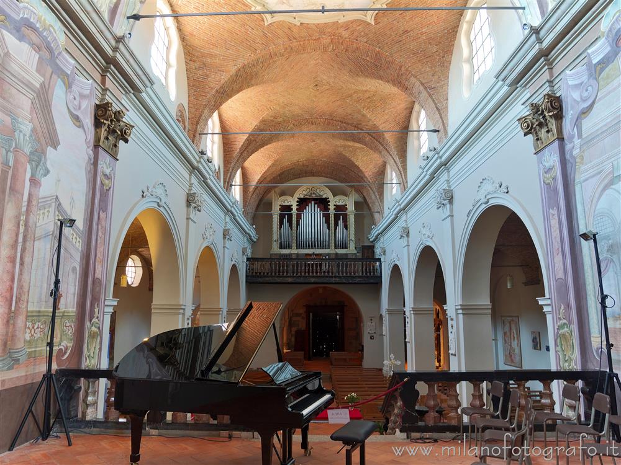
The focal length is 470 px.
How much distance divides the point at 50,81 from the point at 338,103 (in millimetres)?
9959

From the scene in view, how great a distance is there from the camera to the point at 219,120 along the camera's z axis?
14.1 m

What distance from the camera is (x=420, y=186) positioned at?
481 inches

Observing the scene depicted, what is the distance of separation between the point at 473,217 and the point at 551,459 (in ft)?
16.8

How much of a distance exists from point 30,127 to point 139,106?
3110 millimetres

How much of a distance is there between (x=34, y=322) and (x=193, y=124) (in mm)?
6745

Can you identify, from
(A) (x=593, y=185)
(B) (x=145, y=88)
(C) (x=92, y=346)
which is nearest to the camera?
(A) (x=593, y=185)

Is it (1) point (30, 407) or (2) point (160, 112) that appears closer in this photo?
(1) point (30, 407)

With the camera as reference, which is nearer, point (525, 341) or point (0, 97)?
point (0, 97)

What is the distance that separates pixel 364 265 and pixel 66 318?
1554 cm

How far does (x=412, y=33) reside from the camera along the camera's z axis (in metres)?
9.91

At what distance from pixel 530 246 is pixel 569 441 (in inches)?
375

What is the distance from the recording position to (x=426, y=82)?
10609mm

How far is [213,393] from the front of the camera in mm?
3891

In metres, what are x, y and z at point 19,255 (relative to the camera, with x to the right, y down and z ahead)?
(-2.81, 0.22, 4.50)

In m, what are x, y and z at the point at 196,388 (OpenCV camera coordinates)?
(-0.97, 1.32, 3.95)

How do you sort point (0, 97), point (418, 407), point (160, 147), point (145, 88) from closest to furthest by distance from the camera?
1. point (0, 97)
2. point (145, 88)
3. point (160, 147)
4. point (418, 407)

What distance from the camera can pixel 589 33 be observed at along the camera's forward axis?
17.0 feet

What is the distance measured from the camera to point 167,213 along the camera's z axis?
9.13 m

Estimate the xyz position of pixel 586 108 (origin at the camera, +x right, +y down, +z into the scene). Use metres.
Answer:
(3.04, -1.37, 5.14)

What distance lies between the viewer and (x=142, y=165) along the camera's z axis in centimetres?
783

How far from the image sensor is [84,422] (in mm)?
5348
